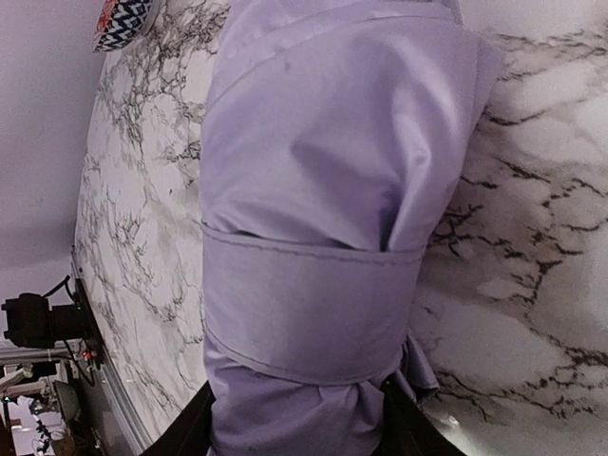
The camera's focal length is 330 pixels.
Operator: For this image, determine the depth of the point at 313,218. Give it in metres. Round it.
Robot: 0.07
Operator: The point at 313,218 is the target. How far do I shift sideways and vertically to align, in metres? Round it. Use signs: + is right and down.
Robot: (0.00, -0.06)
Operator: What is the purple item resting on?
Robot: A marble-patterned surface
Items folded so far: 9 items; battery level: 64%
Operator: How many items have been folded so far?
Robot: 9 items
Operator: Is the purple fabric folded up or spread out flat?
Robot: Folded up
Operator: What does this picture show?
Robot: A folded light purple piece of fabric lies on a white marble-patterned surface, with dark gripper fingers at the bottom edge.
